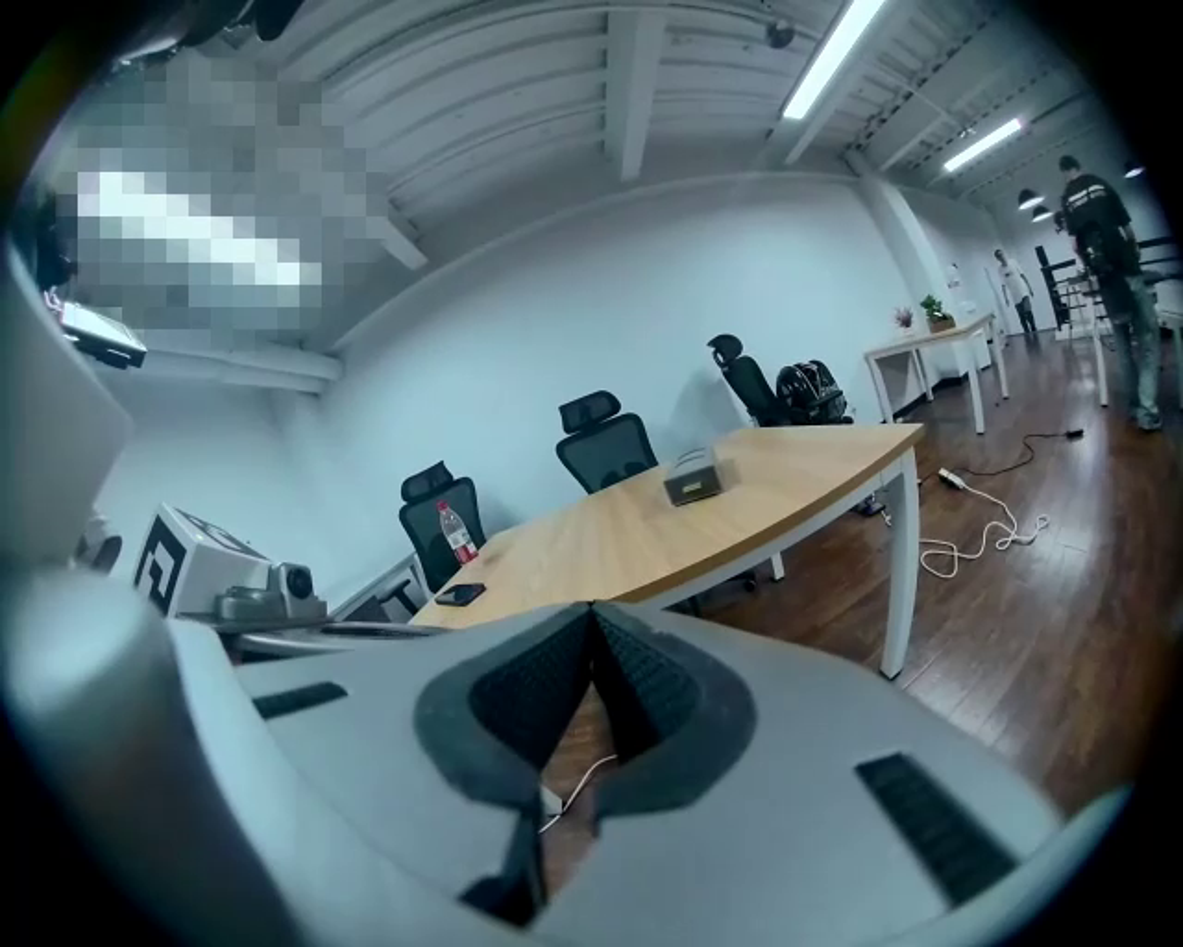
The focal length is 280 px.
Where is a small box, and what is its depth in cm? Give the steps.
Pixel: (692, 478)
Edges: (664, 484), (717, 468)
Apparent size = √((717 − 664)² + (484 − 468)²) = 55 px
True size ≈ 11.9 cm
Distance from the camera = focal length × true size ÷ apparent size = 280 × 11.9 ÷ 55 = 60.6 cm
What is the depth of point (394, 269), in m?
1.585
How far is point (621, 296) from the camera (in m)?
1.774
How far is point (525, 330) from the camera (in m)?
1.806
